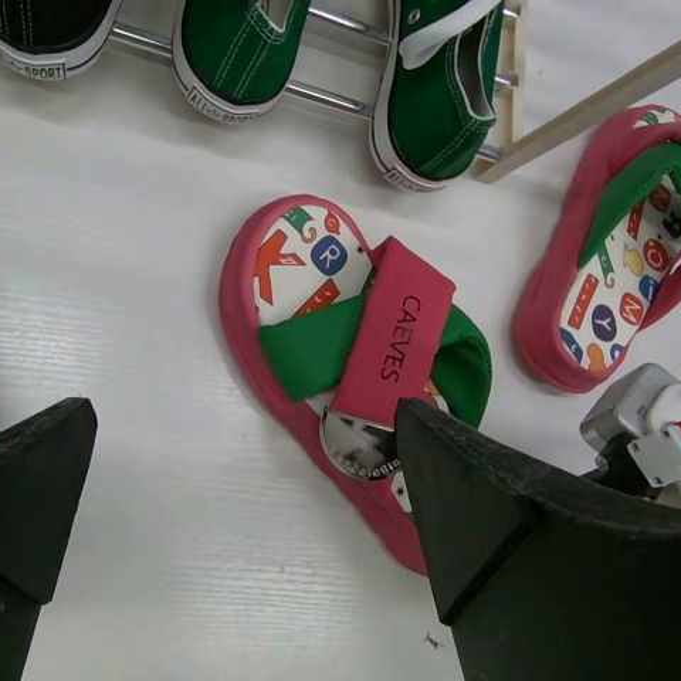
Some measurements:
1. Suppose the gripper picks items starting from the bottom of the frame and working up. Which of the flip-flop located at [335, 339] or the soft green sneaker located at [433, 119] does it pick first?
the flip-flop
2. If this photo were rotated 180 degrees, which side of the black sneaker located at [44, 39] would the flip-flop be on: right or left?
left
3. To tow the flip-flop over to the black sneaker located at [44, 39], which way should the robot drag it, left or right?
left
